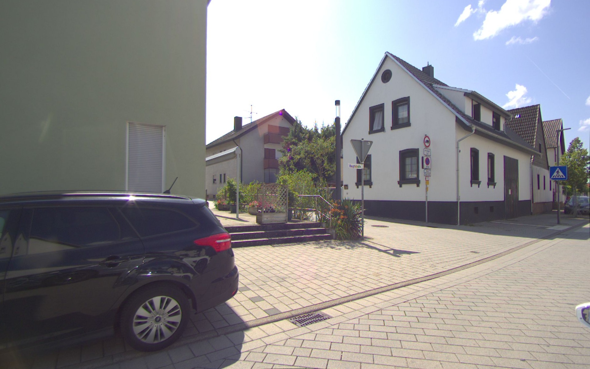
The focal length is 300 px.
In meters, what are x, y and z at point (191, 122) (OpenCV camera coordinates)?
(-2.54, -1.49, 7.30)

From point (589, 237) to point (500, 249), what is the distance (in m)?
5.32

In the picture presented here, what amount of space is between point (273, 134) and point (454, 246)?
28429 millimetres

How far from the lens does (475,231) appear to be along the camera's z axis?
11.7m

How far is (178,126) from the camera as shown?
7114 millimetres

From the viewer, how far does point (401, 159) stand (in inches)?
669

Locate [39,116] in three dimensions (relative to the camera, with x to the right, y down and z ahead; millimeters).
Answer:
(-4908, -1289, 5767)

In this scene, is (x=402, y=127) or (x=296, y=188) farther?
(x=402, y=127)

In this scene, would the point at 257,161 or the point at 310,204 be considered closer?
the point at 310,204

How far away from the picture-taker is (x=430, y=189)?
15.5 meters

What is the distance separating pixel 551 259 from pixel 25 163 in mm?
11113

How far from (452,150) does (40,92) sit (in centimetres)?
1521

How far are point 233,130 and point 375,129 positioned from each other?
25.2 m

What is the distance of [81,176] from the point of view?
20.0 feet

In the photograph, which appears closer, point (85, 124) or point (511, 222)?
point (85, 124)

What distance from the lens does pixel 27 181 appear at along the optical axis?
5.66 metres

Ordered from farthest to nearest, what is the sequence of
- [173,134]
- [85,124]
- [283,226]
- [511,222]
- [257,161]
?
1. [257,161]
2. [511,222]
3. [283,226]
4. [173,134]
5. [85,124]

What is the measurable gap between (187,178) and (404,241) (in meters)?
6.41

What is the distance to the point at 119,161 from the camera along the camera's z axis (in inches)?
255

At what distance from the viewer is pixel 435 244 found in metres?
8.76

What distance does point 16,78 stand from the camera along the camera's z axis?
559cm

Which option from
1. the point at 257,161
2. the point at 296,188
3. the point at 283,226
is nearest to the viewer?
the point at 283,226

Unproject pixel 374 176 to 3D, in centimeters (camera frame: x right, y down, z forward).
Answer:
(466, -60, 1838)
